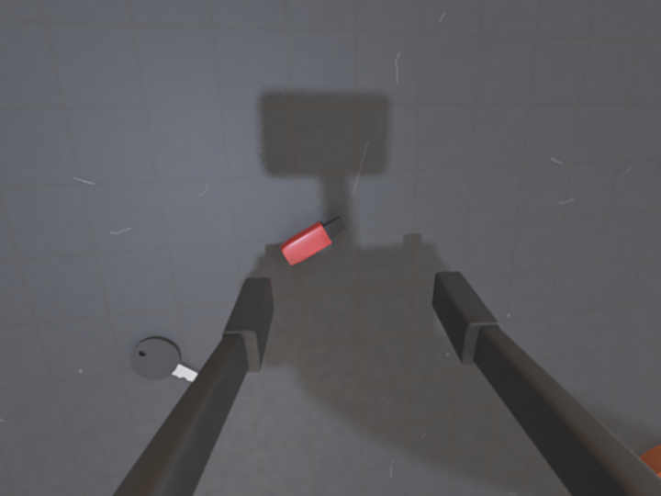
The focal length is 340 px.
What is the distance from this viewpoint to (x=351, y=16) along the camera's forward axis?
7.19 inches

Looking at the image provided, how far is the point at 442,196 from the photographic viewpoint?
21.8 cm

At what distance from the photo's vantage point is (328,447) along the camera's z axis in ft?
0.820

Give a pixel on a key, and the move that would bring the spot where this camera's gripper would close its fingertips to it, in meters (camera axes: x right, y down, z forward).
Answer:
(159, 359), offset (-0.113, 0.048, 0.056)

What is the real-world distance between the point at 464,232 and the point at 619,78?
13.9 cm

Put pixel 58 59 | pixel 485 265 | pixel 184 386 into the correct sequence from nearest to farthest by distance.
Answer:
1. pixel 58 59
2. pixel 184 386
3. pixel 485 265

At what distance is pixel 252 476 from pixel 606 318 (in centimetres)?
29.5

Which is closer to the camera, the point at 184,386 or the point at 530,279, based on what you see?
the point at 184,386

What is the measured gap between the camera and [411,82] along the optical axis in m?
0.197

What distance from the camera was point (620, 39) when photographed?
8.45 inches

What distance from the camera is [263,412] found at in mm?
232

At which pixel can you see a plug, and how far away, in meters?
[311,240], 0.196 meters

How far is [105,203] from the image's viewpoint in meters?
0.182

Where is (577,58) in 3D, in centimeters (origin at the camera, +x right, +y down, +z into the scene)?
(15.4, -11.8, 21.2)

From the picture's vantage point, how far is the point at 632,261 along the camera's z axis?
26.1cm

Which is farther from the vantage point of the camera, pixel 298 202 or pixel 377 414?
pixel 377 414

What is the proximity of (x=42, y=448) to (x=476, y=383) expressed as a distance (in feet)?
0.965

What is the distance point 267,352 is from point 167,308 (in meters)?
0.067

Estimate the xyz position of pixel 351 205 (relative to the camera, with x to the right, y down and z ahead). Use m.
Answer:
(0.013, -0.026, 0.208)
